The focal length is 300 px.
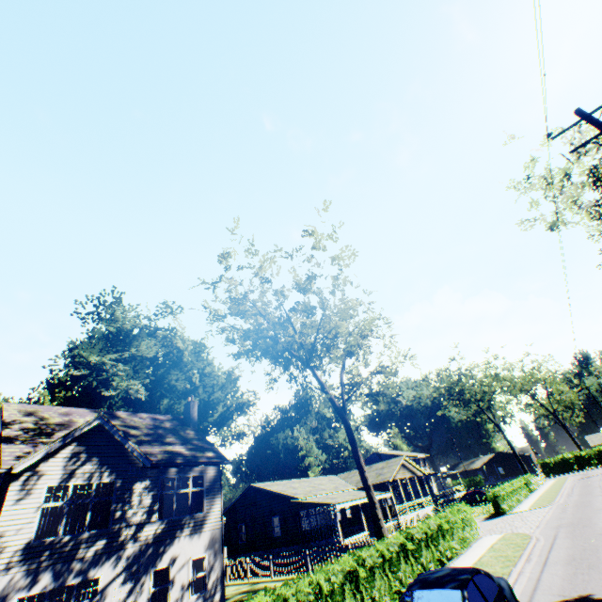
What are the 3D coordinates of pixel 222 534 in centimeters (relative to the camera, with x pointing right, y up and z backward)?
(-446, -1326, -1708)

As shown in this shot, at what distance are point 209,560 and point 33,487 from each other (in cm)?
937

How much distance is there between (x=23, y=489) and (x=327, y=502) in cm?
2125

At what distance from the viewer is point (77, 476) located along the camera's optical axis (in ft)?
45.0

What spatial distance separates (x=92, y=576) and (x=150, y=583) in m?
2.64

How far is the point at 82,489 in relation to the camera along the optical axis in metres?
13.9

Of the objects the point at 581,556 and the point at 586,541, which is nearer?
the point at 581,556

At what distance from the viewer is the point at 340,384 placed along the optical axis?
80.3 ft

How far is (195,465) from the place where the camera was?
17641 millimetres

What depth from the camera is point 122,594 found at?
12.9 metres

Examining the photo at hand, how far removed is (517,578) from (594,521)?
10129 millimetres

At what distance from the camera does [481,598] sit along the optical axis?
623cm

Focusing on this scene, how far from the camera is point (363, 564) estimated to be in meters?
10.5

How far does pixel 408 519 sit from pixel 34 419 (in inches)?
1378

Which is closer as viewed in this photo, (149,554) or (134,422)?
(149,554)

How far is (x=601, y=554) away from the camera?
1141 centimetres

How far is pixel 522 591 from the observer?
981cm

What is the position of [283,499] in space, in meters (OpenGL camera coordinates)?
(-1.68, -19.12, -29.06)

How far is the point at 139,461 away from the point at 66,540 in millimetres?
3916

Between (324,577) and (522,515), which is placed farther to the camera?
(522,515)

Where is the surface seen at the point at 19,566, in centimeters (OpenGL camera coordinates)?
(-1049, -990, -1121)

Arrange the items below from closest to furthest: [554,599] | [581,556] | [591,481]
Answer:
[554,599] → [581,556] → [591,481]

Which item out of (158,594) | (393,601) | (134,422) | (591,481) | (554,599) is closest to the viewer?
(554,599)
